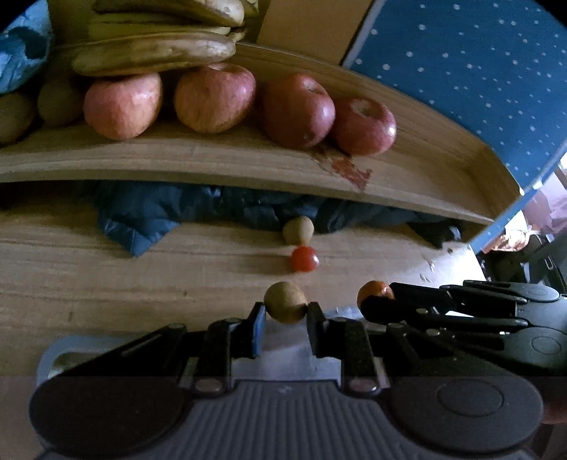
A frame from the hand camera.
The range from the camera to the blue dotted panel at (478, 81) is 0.226 meters.
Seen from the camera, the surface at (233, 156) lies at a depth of 0.198 meters.
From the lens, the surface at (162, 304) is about 0.184 meters away.
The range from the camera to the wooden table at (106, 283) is 0.175 meters.
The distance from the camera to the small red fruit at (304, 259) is 0.230 meters.
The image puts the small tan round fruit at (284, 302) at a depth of 0.152 meters.
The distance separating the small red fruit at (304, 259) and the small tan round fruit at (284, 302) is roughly 0.082 meters.
